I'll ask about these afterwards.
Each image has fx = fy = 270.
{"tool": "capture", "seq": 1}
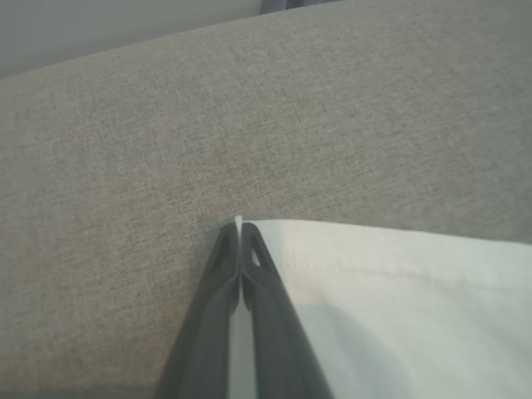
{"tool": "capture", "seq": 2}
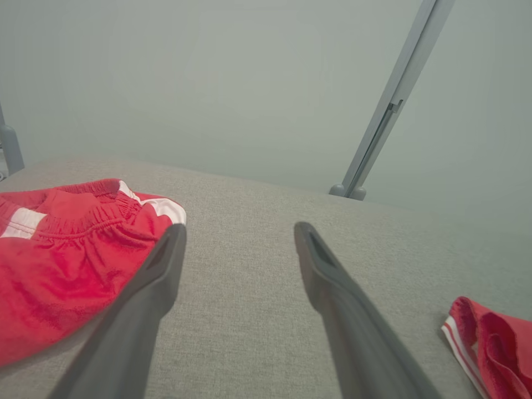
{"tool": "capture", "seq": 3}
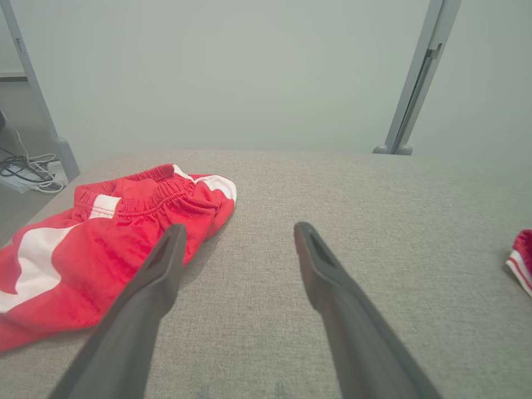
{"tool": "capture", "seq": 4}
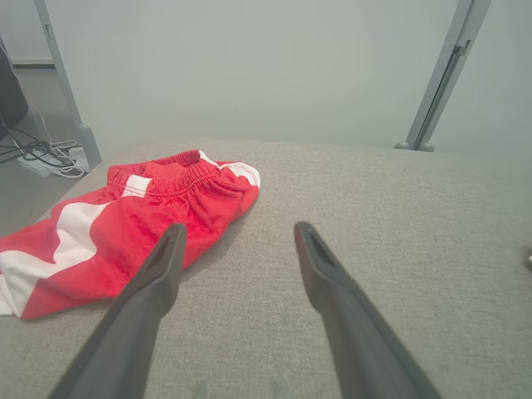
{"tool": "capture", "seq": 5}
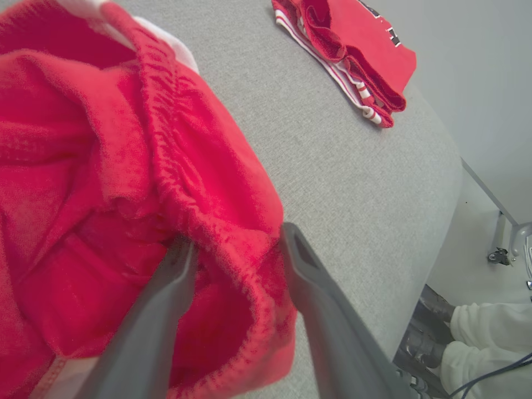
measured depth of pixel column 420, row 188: 33.6 centimeters
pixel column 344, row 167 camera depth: 26.9 centimeters
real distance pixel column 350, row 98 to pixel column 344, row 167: 10.0 centimeters
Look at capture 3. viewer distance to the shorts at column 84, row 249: 19.8 centimeters
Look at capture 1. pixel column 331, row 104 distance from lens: 13.4 centimeters
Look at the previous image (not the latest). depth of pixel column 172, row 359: 18.0 centimeters
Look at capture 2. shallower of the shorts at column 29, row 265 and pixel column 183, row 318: the shorts at column 29, row 265
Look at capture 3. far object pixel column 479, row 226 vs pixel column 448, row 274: pixel column 479, row 226
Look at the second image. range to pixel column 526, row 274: 39.7 centimeters
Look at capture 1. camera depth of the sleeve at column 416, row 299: 10.9 centimeters
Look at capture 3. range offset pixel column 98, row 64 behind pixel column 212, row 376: 47.7 centimeters
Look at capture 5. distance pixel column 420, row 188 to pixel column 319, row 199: 17.2 centimeters
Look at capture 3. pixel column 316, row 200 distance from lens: 33.2 centimeters
